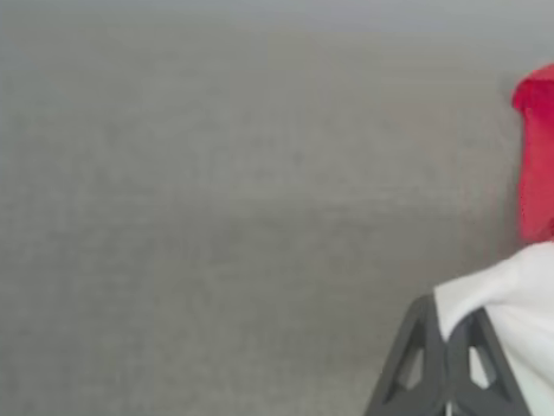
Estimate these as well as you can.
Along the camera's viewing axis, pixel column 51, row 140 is 34.6 cm out.
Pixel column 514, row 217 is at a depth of 34.7 cm.
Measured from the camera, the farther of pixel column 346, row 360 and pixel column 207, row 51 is pixel column 207, row 51.
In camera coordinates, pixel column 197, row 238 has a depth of 32.6 cm.
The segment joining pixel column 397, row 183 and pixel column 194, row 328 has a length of 14.0 cm.
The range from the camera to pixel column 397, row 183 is 35.1 cm.
